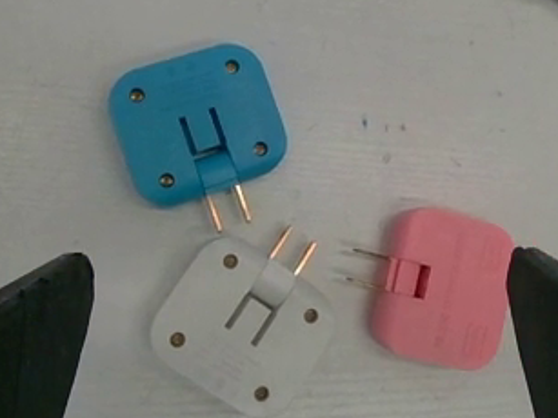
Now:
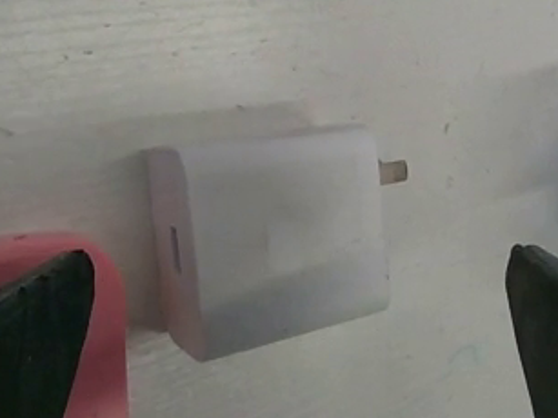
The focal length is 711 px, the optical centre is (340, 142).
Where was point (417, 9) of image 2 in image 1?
out of view
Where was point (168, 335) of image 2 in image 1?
hidden
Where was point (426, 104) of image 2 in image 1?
out of view
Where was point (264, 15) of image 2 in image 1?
out of view
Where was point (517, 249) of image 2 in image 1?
on the gripper
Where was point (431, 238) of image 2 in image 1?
out of view
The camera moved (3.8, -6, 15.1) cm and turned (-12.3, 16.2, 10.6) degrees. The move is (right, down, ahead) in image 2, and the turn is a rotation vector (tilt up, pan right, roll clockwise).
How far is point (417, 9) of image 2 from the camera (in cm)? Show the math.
Match in image 1: out of view, so can't triangulate
Estimated depth: about 23.9 cm
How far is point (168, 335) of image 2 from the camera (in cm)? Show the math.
Match in image 1: hidden, so can't triangulate
Estimated depth: about 19.6 cm
